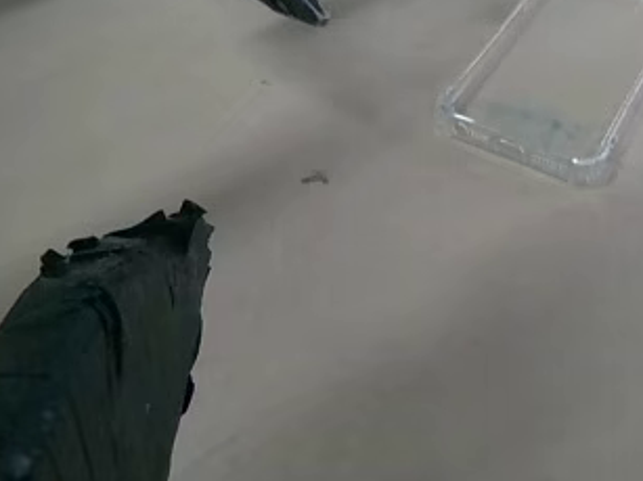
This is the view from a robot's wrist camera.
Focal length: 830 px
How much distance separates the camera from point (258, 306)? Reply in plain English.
The camera is separated from point (258, 306) by 23 centimetres.
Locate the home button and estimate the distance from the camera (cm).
I don't see the home button anywhere in the frame.
